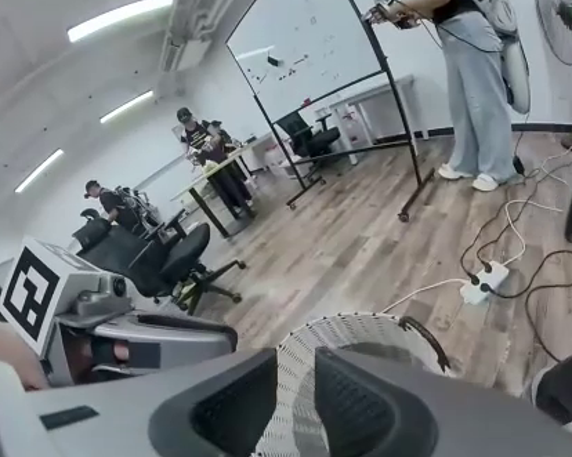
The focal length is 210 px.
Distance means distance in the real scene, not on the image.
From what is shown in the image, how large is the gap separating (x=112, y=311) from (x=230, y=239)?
2.358 metres

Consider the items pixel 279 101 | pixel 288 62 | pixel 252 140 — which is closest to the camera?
pixel 288 62

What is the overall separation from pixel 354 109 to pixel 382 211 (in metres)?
1.877

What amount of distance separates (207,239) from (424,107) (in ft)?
8.555

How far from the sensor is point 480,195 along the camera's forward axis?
102.0cm

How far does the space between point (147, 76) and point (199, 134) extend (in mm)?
3232

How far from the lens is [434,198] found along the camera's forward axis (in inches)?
48.25

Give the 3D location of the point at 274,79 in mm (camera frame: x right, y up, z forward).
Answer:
(-102, 1202, 1545)

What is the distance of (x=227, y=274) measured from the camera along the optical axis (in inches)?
70.05

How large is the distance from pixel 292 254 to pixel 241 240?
35.28 inches

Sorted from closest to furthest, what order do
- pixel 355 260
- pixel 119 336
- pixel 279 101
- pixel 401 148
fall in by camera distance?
pixel 119 336, pixel 355 260, pixel 279 101, pixel 401 148

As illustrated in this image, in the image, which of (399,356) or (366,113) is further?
(366,113)

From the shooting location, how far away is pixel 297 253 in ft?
4.923

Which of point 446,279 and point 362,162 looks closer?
point 446,279

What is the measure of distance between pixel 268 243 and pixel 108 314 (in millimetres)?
1711

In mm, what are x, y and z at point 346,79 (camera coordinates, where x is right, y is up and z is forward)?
(361, 936, 1165)

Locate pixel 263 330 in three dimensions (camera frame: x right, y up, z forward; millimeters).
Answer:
(-126, -547, 1056)

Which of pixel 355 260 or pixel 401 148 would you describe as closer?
pixel 355 260

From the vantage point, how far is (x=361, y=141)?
8.854 ft

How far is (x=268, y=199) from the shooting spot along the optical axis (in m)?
2.964

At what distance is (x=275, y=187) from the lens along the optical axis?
10.910 feet

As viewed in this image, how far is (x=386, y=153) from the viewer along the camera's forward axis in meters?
2.282

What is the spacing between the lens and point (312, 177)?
9.185ft
